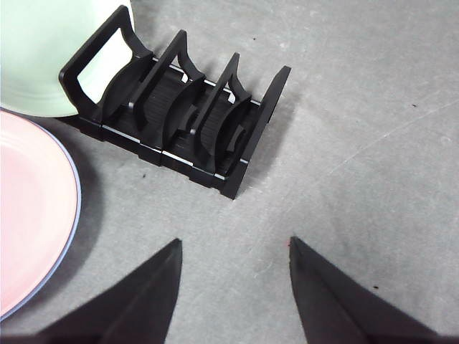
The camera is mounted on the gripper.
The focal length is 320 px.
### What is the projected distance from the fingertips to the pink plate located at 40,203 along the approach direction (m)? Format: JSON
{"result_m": 0.159}

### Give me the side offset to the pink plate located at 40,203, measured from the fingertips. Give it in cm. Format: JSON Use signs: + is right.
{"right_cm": -17.6}

